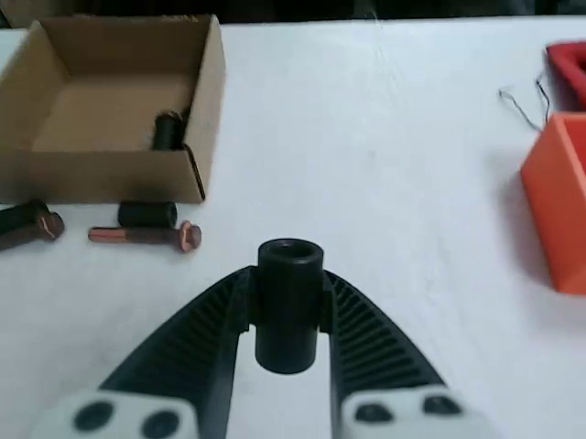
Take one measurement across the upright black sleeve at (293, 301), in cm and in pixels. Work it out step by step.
True span ~ 4.4 cm
Edges: (288, 374), (298, 238)
Span in the image = sqrt((298 - 288)**2 + (374 - 238)**2) = 136 px
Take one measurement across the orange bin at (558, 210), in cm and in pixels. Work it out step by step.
True span ~ 11.0 cm
Edges: (553, 114), (553, 285)
Span in the image = 285 - 114 = 171 px
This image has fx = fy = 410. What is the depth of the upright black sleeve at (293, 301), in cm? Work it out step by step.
Distance = focal length * true span / span in the image = 410 * 4.4 / 136 = 13.3 cm
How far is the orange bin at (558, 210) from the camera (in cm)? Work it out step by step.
Distance = focal length * true span / span in the image = 410 * 11.0 / 171 = 26.4 cm
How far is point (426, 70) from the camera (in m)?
0.375
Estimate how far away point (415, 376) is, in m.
0.087
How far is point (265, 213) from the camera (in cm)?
28.7
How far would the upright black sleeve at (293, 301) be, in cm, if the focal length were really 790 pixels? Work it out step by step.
Distance = focal length * true span / span in the image = 790 * 4.4 / 136 = 25.6 cm
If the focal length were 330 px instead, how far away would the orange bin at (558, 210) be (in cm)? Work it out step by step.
Distance = focal length * true span / span in the image = 330 * 11.0 / 171 = 21.2 cm
